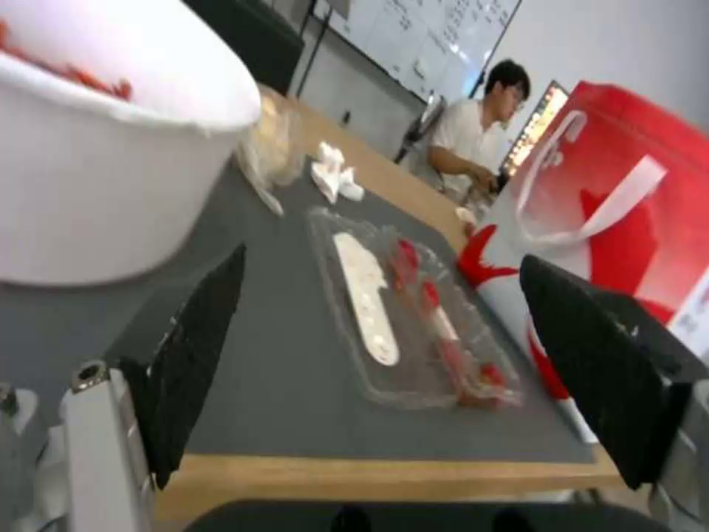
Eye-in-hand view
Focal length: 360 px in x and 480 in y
Operator: If you measured straight from the clamshell @ (399, 312) to the bowl @ (96, 164) with a ruler, what would you get?
Robot: 284 mm
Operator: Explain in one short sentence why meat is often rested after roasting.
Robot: Resting lets the juices settle back through the meat so that fewer run out when it is cut.
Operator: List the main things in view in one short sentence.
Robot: A white tub, a clear plastic tray with a white utensil, crumpled tissues, a red and white bag, a grey mat on a table, a whiteboard and a person are in view.
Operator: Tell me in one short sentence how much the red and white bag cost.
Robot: I can't tell what the bag cost from the photo.
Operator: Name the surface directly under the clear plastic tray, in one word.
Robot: Mat
